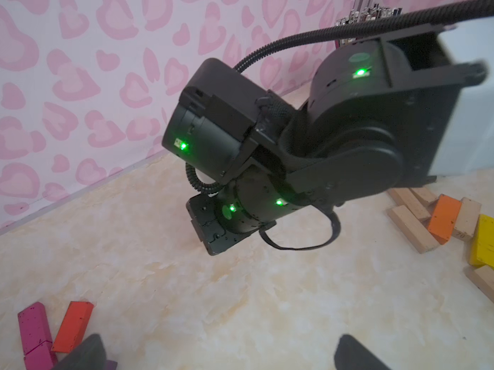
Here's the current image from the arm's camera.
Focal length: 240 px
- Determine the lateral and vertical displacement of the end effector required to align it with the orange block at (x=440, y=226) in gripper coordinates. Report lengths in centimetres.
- 33.9 cm to the right; 9.7 cm down
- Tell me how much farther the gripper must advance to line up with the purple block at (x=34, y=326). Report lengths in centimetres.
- 16.2 cm
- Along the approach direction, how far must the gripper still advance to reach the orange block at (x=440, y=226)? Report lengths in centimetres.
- 25.3 cm
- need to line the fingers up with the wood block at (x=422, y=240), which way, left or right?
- right
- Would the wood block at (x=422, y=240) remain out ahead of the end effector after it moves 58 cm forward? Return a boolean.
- false
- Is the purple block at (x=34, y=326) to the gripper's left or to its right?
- left
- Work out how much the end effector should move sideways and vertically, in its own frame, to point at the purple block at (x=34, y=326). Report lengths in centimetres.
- 25.4 cm to the left; 19.1 cm down
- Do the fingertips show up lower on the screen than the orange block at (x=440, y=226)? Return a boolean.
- true
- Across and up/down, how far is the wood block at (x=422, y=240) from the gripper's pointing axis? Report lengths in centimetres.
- 30.3 cm to the right; 10.9 cm down
